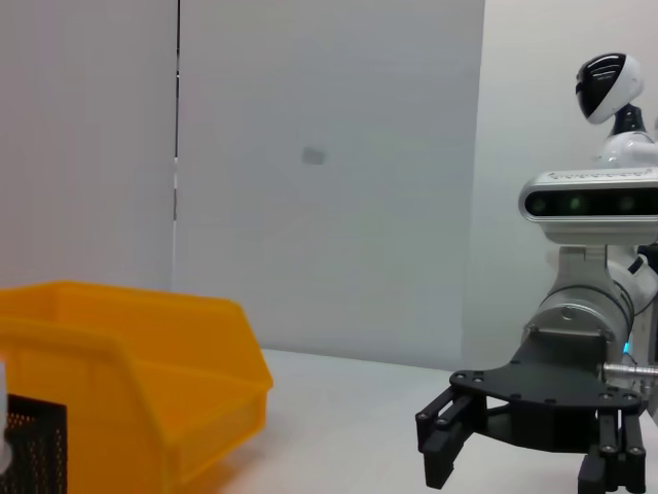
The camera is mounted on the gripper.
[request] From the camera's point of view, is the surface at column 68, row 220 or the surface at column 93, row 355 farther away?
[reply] It would be the surface at column 68, row 220.
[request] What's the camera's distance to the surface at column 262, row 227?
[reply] 84.0 centimetres or so.
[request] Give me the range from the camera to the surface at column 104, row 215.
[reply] Somewhere near 72.5 centimetres.
